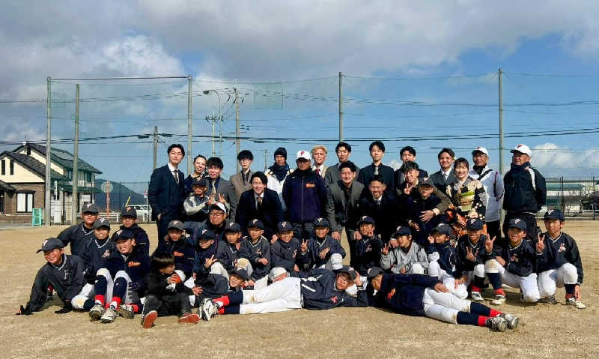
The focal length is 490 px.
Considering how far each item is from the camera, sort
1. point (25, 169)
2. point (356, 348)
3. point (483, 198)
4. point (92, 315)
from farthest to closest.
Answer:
point (25, 169) → point (483, 198) → point (92, 315) → point (356, 348)

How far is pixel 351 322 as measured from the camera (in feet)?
18.0

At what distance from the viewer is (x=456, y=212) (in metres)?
7.05

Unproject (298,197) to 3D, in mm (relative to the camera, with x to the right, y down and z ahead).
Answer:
(-16, 262, 7137)

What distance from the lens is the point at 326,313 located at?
598cm

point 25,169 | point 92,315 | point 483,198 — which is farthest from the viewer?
point 25,169

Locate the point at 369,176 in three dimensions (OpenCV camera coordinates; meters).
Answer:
(1.10, -0.05, 7.71)

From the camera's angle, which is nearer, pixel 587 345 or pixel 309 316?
pixel 587 345

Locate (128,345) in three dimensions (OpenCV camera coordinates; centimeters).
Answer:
(-162, 158, 464)

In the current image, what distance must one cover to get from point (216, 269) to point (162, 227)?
49.9 inches

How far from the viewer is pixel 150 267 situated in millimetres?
6633

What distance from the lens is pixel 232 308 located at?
599cm

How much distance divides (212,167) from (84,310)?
272cm

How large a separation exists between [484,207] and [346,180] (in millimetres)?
2036

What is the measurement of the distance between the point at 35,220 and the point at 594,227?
99.8 ft

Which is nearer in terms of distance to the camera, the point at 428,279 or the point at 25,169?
the point at 428,279

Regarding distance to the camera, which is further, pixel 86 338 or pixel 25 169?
pixel 25 169

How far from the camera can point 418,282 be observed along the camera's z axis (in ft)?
19.1

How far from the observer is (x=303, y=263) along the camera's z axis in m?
6.98

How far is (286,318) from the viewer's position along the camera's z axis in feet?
19.0

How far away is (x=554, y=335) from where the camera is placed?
492cm

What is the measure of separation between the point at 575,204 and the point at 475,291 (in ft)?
119

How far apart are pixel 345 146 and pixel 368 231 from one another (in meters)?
1.57
